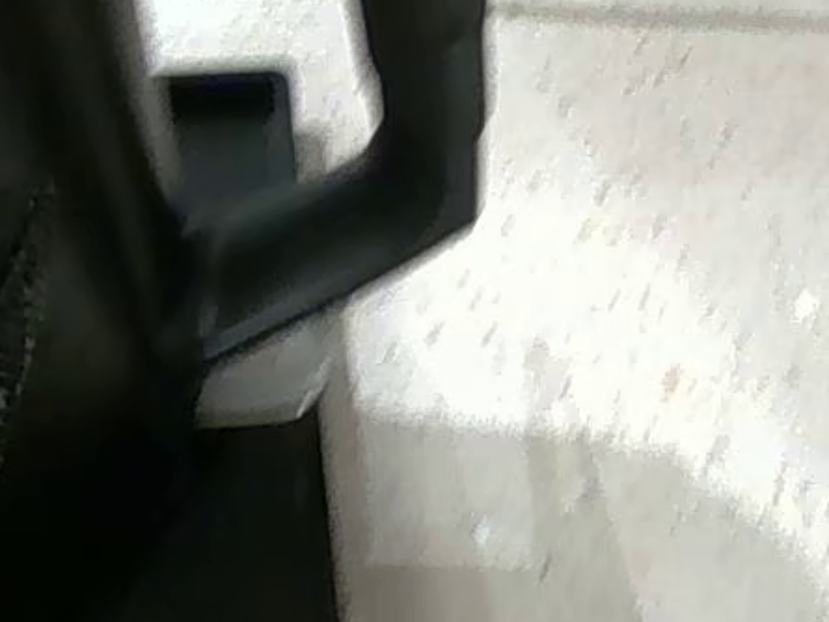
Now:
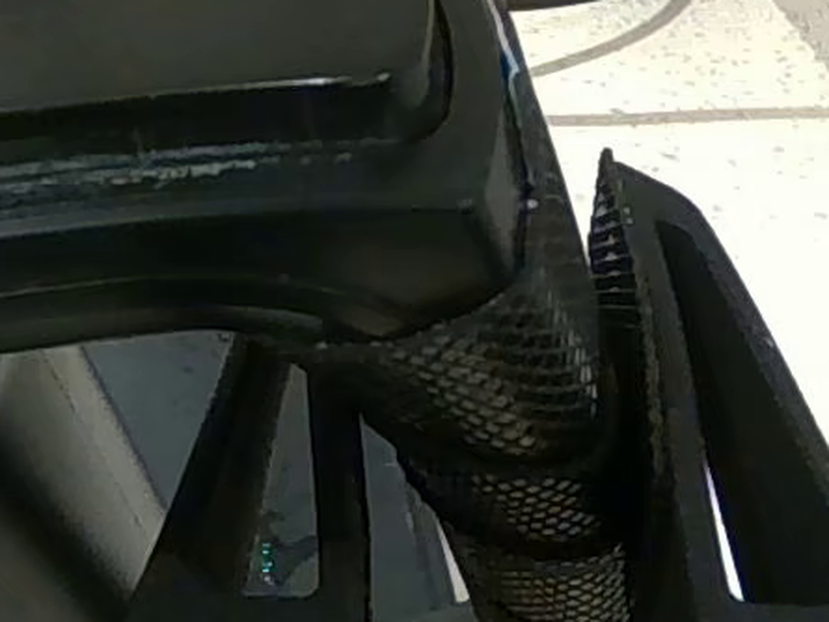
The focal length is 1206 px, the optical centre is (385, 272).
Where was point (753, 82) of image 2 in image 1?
out of view
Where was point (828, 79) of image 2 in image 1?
out of view
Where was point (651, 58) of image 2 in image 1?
out of view
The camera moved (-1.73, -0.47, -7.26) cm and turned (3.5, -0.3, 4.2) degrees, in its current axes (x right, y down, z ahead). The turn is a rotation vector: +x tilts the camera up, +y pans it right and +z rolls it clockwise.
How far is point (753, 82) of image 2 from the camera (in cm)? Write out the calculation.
Same point in image 1: out of view, so can't triangulate
Estimated depth ≈ 47.4 cm
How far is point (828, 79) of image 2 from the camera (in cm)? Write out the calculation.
Same point in image 1: out of view, so can't triangulate
Estimated depth ≈ 47.3 cm
